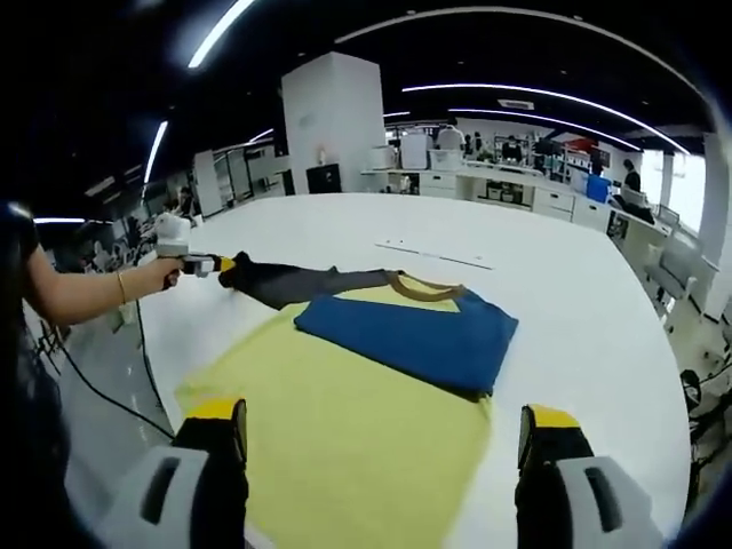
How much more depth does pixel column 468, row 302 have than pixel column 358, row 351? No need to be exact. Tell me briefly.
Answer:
Estimated 3 in.
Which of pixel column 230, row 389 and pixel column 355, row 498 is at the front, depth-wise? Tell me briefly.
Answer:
pixel column 355, row 498
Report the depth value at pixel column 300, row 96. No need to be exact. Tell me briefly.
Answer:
89 in, roughly.
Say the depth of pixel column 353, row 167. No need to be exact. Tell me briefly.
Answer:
107 in from the camera.
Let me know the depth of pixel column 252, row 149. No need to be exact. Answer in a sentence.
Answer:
I'd estimate 196 in.
